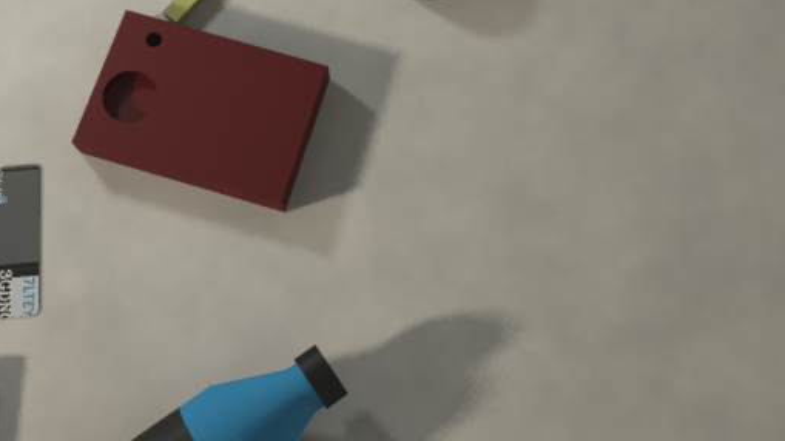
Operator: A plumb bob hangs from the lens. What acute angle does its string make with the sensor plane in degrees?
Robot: approx. 76°
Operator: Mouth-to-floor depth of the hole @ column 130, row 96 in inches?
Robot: approx. 0.3 in
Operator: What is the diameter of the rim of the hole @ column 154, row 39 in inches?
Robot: approx. 0.4 in
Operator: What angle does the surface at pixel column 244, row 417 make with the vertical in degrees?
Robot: approx. 66°
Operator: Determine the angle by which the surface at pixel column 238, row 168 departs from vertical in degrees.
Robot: approx. 90°
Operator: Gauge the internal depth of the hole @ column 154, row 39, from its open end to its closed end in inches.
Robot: approx. 0.7 in
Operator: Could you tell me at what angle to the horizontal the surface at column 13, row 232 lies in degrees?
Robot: approx. 0°
